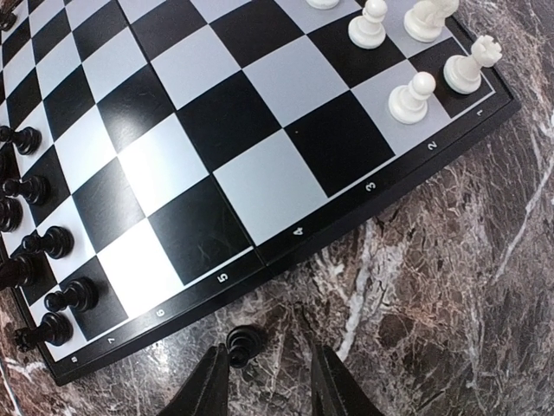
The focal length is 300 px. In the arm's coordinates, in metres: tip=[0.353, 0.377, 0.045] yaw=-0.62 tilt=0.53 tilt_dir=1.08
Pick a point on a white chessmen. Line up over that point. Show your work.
White chessmen: pixel (462, 69)
Going straight down, the gripper lands at: (275, 332)
Error right in the picture ≈ 0.080 m
Error up in the picture ≈ 0.108 m
Picture right, in the arm's axes = (cos(yaw), sin(yaw)) = (cos(-0.62), sin(-0.62)) = (0.814, -0.581)
Picture up, in the arm's axes = (-sin(yaw), cos(yaw)) = (0.581, 0.814)
Move = error right × picture right + error up × picture up = 0.080 × (0.814, -0.581) + 0.108 × (0.581, 0.814) = (0.128, 0.041) m
Target = tip + move = (0.353, 0.377) + (0.128, 0.041) = (0.481, 0.418) m
Length of the move = √(0.128² + 0.041²) = 0.134 m
Lined up before moving (within 0.02 m)? 0.134 ≥ 0.02, so no
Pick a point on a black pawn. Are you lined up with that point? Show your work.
Black pawn: pixel (80, 295)
Going straight down, the gripper lands at: (275, 332)
Error right in the picture ≈ -0.083 m
Error up in the picture ≈ 0.015 m
Picture right, in the arm's axes = (cos(yaw), sin(yaw)) = (cos(-0.62), sin(-0.62)) = (0.814, -0.581)
Picture up, in the arm's axes = (-sin(yaw), cos(yaw)) = (0.581, 0.814)
Move = error right × picture right + error up × picture up = -0.083 × (0.814, -0.581) + 0.015 × (0.581, 0.814) = (-0.059, 0.060) m
Target = tip + move = (0.353, 0.377) + (-0.059, 0.060) = (0.294, 0.437) m
Length of the move = √((-0.059)² + 0.060²) = 0.084 m
Lined up (within 0.02 m)? 0.084 ≥ 0.02, so no
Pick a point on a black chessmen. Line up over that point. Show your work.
Black chessmen: pixel (56, 243)
Going straight down, the gripper lands at: (275, 332)
Error right in the picture ≈ -0.098 m
Error up in the picture ≈ 0.038 m
Picture right, in the arm's axes = (cos(yaw), sin(yaw)) = (cos(-0.62), sin(-0.62)) = (0.814, -0.581)
Picture up, in the arm's axes = (-sin(yaw), cos(yaw)) = (0.581, 0.814)
Move = error right × picture right + error up × picture up = -0.098 × (0.814, -0.581) + 0.038 × (0.581, 0.814) = (-0.058, 0.088) m
Target = tip + move = (0.353, 0.377) + (-0.058, 0.088) = (0.295, 0.465) m
Length of the move = √((-0.058)² + 0.088²) = 0.105 m
Lined up before moving (within 0.02 m)? 0.105 ≥ 0.02, so no
